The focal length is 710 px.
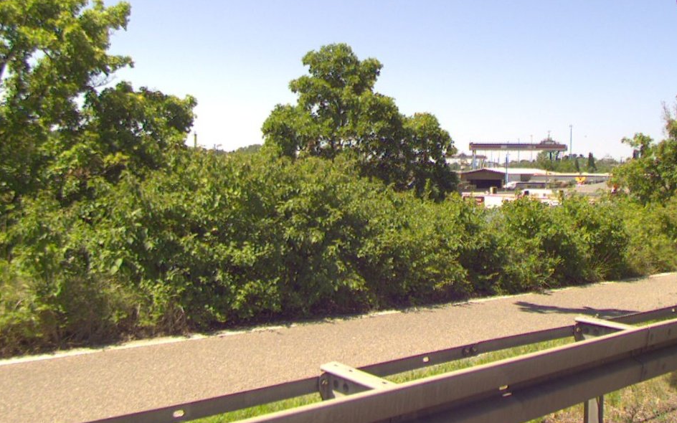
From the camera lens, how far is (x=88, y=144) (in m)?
7.47

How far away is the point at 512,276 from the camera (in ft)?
31.9

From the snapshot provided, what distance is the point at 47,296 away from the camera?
227 inches

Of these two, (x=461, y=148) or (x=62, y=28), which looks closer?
(x=62, y=28)

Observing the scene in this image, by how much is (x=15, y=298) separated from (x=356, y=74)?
38.8 feet

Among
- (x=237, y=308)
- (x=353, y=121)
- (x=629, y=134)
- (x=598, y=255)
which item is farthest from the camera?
(x=629, y=134)

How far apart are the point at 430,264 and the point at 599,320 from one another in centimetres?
197

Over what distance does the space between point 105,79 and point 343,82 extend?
29.8ft

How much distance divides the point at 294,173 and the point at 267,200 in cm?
58

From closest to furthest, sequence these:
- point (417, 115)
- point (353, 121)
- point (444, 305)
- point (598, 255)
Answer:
point (444, 305) < point (598, 255) < point (353, 121) < point (417, 115)

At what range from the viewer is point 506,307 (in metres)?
8.47

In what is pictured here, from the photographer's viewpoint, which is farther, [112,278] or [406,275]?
[406,275]

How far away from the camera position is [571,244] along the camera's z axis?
11.5 meters

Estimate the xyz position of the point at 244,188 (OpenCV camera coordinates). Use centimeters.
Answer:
(-96, -22, 729)

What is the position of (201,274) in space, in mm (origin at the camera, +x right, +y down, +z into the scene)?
(-1294, 580, 6751)

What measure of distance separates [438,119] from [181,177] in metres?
11.8

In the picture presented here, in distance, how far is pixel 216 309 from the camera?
664 cm

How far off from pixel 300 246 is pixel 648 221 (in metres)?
9.62

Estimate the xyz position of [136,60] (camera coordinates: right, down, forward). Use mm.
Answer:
(-2317, -1671, 8126)

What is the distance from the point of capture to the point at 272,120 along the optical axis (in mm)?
15407

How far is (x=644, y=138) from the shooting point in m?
24.1

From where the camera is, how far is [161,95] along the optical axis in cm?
982

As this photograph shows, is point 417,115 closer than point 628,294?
No
